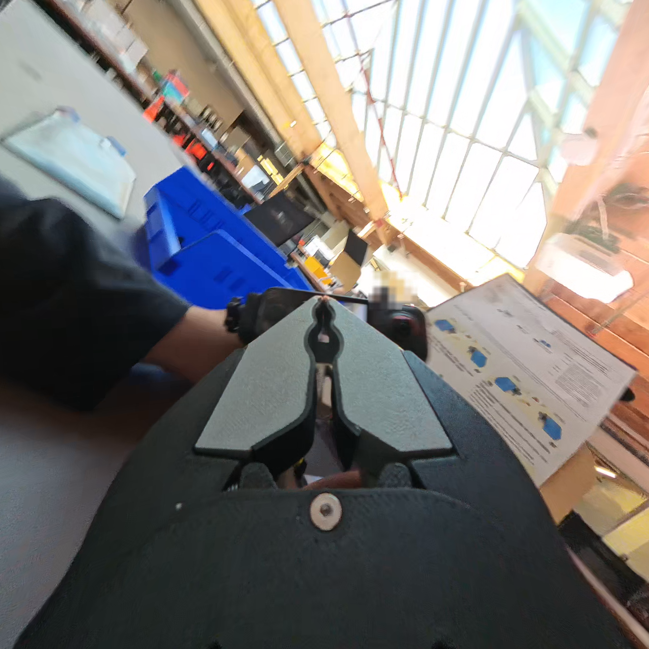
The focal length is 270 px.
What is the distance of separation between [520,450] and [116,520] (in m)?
0.475

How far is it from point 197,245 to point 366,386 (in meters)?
0.260

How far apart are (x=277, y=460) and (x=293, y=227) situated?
1.575m

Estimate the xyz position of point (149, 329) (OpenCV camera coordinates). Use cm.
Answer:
(-10.8, 0.3, 16.8)

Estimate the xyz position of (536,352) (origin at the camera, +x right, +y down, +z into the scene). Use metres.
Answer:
(0.373, 0.049, 0.479)

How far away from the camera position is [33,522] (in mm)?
114

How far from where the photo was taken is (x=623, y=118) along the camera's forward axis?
1.737 metres

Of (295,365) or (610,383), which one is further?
(610,383)

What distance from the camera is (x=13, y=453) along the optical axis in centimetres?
12.4

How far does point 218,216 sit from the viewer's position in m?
0.461

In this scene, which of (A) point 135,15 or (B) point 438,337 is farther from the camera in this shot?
(A) point 135,15

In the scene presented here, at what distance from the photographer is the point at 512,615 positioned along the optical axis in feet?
0.128

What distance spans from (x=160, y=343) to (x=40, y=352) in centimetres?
5.4

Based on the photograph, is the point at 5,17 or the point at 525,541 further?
the point at 5,17

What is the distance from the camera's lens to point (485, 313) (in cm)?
52.3

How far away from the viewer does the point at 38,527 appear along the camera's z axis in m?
0.114

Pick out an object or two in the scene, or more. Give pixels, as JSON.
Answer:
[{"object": "clear folder", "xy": [70, 161]}]

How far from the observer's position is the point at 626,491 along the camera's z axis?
475.3 centimetres
